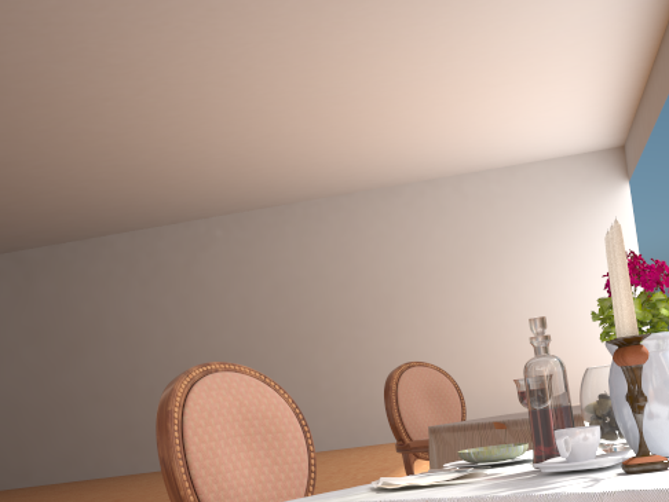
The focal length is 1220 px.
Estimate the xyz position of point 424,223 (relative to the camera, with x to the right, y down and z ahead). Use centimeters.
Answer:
(139, -41, 1937)

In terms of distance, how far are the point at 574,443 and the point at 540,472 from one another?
107 mm

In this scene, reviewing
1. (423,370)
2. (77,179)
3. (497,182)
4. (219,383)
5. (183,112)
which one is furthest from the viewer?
(497,182)

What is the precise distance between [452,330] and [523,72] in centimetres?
647

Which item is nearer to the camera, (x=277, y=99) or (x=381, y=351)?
(x=277, y=99)

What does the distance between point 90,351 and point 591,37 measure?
10712 mm

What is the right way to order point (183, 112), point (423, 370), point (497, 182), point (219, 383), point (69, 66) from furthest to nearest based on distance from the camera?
point (497, 182), point (183, 112), point (69, 66), point (423, 370), point (219, 383)

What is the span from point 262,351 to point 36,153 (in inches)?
269

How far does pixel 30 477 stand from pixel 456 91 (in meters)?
10.5

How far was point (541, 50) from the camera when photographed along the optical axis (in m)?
12.7

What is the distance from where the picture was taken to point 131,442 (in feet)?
65.1

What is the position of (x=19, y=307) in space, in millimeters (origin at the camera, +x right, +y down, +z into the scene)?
(-5328, 940, 20372)

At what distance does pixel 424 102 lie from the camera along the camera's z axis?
14.2m

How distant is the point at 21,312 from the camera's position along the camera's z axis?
20.4m

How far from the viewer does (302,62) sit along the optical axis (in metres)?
11.8

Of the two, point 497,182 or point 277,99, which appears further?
point 497,182

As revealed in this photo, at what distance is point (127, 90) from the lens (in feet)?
38.6

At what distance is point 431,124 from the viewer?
606 inches

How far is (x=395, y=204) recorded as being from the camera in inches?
767

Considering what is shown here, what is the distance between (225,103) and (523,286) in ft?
25.1

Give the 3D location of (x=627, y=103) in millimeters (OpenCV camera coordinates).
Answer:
(3646, -1818, 15941)

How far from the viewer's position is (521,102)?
14929 mm
